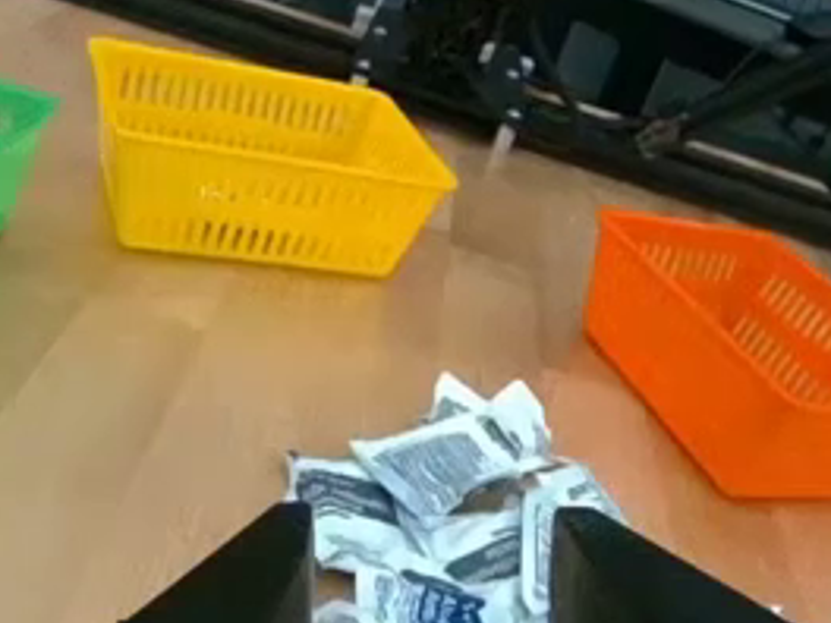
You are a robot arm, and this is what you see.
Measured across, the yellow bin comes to 14.4 cm.
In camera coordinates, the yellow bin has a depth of 41.0 cm.
